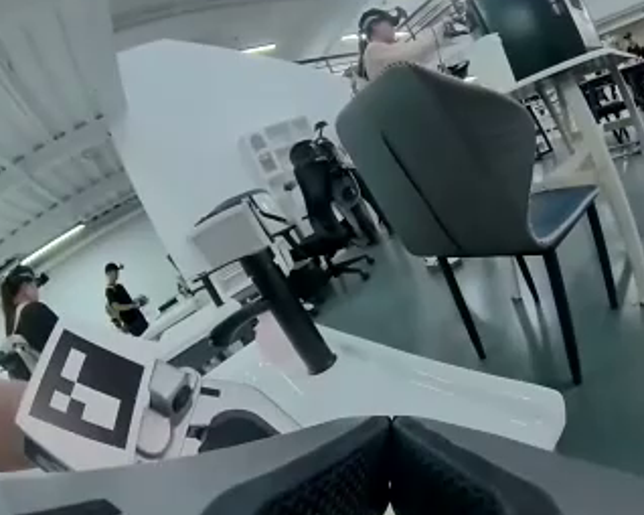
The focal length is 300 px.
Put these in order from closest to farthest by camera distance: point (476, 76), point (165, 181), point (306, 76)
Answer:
point (476, 76)
point (165, 181)
point (306, 76)

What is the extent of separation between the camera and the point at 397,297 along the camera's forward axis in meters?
1.75

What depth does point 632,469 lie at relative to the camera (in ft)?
1.07

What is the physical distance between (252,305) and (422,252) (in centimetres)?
51.4

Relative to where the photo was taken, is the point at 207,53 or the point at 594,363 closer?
the point at 594,363

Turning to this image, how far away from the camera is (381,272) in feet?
7.61

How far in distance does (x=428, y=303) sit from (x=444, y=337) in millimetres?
351

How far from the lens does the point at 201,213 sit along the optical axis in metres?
3.34

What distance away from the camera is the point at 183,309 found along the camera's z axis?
229.8 centimetres

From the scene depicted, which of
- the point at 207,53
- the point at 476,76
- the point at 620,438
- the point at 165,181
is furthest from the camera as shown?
the point at 207,53

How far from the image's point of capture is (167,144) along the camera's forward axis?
3259 mm

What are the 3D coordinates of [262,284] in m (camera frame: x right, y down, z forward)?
(-0.075, 0.034, 0.388)

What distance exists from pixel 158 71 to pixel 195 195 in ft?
5.52

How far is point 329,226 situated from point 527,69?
168.4 centimetres

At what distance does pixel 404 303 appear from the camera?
5.384ft

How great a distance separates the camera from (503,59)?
76.4cm

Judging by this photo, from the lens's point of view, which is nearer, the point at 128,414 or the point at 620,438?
the point at 128,414

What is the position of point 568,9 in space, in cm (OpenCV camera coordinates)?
(84.7, -95.1, 71.9)

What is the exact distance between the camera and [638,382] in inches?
18.11

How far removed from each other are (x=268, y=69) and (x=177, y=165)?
2.08 m

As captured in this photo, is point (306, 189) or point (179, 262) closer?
point (306, 189)

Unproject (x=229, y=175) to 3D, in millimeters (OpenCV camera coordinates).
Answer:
(-1117, -973, 3668)

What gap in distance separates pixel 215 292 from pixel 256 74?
12.523 feet
